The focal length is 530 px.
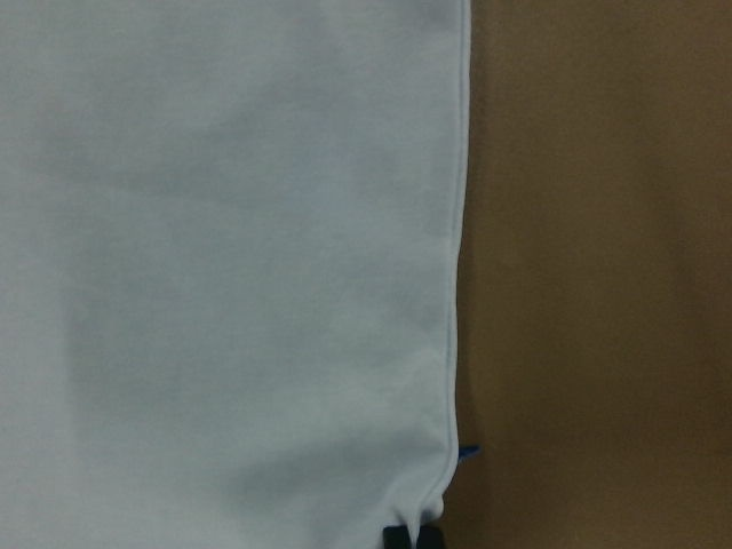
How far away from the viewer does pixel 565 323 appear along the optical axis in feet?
0.520

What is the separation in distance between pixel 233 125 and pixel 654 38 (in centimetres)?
12.9

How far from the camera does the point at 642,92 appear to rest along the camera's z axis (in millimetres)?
159

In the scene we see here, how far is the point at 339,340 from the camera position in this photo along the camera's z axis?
15.7cm

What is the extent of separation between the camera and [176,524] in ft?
0.513

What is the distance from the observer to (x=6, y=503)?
0.512 ft

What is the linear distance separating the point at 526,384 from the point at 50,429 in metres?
0.142

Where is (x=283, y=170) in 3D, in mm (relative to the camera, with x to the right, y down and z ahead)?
(-25, -30, 157)

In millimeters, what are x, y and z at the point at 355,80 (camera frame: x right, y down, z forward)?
(-4, -57, 157)

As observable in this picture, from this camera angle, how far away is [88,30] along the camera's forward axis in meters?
0.157

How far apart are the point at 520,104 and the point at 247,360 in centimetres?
11.2

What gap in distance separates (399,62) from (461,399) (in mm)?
102

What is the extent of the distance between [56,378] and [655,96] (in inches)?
7.81

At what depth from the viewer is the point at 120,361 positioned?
0.157 metres

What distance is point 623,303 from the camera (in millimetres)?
159

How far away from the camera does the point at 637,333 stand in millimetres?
158

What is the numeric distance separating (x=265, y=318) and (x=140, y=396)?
0.044m

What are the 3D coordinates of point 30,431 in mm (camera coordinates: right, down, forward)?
(-100, 47, 157)
